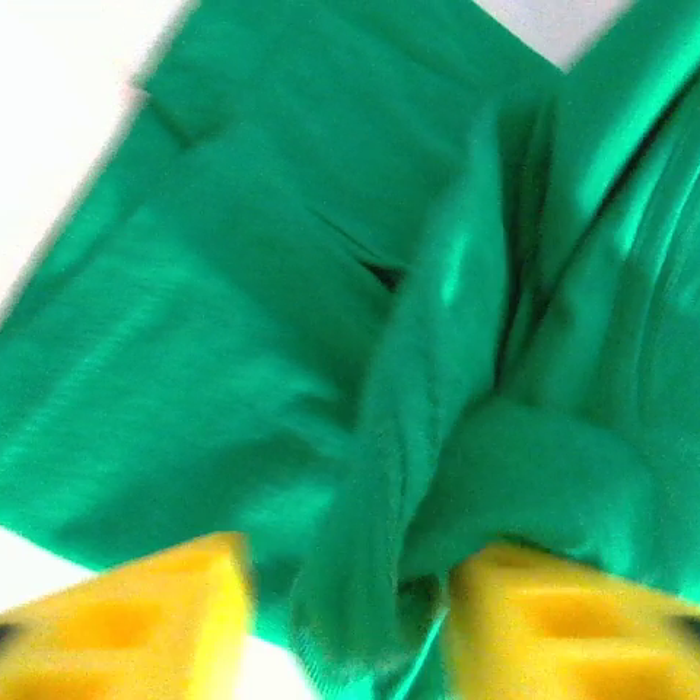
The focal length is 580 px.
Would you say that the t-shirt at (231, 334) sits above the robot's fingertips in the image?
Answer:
Yes.
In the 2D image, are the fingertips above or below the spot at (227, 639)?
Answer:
Above.
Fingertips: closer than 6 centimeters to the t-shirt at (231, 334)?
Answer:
No.
